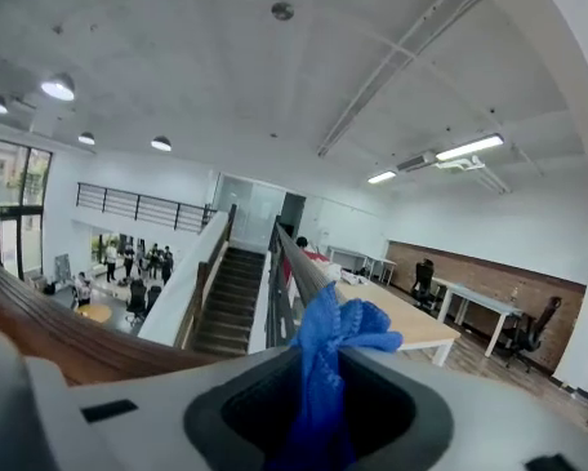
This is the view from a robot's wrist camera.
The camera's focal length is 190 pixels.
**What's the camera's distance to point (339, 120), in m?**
I'd estimate 3.585 m.

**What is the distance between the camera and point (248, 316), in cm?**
Depth: 438.2 cm.

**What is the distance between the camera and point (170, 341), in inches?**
Approximately 110.6 in.

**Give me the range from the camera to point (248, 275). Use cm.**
It's 532.9 cm away.

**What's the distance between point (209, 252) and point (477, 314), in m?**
The distance is about 5.987 m.

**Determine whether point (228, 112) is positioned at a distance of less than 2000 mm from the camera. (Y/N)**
N.

